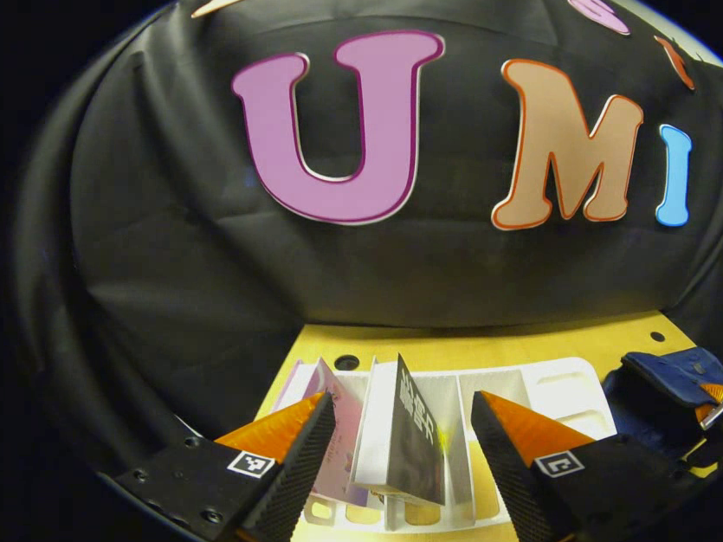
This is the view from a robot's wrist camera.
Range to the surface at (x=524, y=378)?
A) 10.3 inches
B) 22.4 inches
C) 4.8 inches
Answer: A)
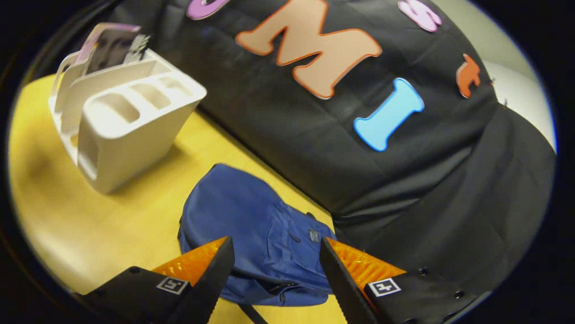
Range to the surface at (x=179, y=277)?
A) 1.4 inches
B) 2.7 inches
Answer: B)
